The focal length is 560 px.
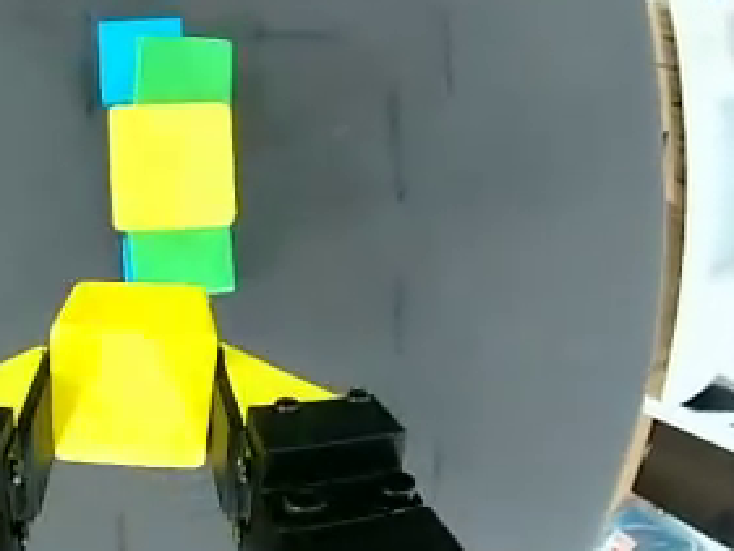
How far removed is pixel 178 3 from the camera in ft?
0.631

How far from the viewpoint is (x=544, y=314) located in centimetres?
29.6

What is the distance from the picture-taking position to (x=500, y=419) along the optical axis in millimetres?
298

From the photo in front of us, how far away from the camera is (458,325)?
0.272m

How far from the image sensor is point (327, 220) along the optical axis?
0.234 m

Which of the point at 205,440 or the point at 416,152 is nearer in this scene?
the point at 205,440

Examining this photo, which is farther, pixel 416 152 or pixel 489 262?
pixel 489 262

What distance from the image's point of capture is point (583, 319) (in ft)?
1.020

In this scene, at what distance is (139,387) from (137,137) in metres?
0.059

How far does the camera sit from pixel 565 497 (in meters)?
0.344

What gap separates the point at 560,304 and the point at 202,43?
0.777 ft

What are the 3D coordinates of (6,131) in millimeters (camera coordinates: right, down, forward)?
(-137, -53, 173)

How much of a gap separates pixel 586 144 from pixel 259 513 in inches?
10.84

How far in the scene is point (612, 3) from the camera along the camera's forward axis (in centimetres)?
29.0

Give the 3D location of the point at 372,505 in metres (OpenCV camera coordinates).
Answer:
(0.003, 0.033, 0.076)

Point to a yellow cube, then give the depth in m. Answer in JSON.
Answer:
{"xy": [131, 348], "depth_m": 0.092}

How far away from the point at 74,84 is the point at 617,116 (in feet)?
0.962

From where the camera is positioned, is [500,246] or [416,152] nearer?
[416,152]
